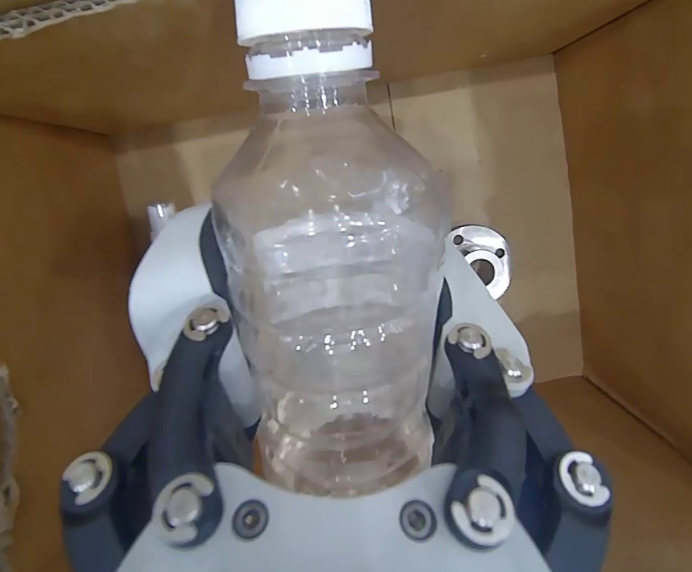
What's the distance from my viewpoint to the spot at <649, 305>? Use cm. 21.3
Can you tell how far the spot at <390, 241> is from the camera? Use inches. 3.4
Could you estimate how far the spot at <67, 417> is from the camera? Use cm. 17.3
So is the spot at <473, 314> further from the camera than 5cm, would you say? Yes
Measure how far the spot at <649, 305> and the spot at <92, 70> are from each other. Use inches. 11.2
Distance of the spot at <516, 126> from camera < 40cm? Yes
